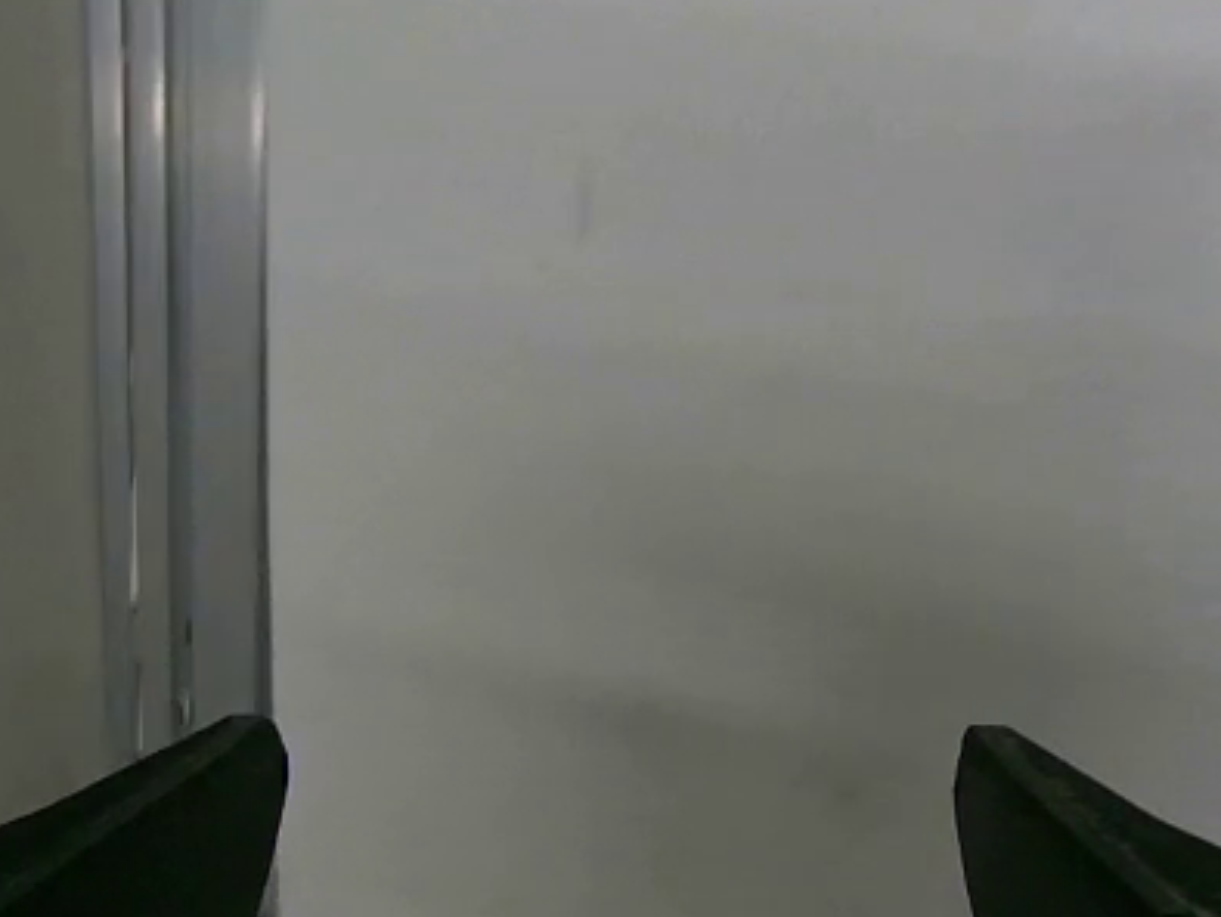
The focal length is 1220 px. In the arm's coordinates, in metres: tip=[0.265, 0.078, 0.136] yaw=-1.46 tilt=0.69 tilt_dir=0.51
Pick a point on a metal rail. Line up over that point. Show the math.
Metal rail: at (181, 326)
Spot straight below the gripper: (805, 553)
Error right in the image ~ -0.163 m
Error up in the image ~ 0.045 m
Image right, in the arm's axes = (cos(yaw), sin(yaw)) = (cos(-1.46), sin(-1.46)) = (0.111, -0.994)
Image up, in the arm's axes = (-sin(yaw), cos(yaw)) = (0.994, 0.111)
Move = error right * image right + error up * image up = -0.163 * (0.111, -0.994) + 0.045 * (0.994, 0.111) = (0.027, 0.167) m
New position = tip + move = (0.265, 0.078) + (0.027, 0.167) = (0.292, 0.245) m
Distance to move = sqrt(0.027**2 + 0.167**2) = 0.169 m
Lined up before the move (within 0.02 m)? 0.169 >= 0.02, so no
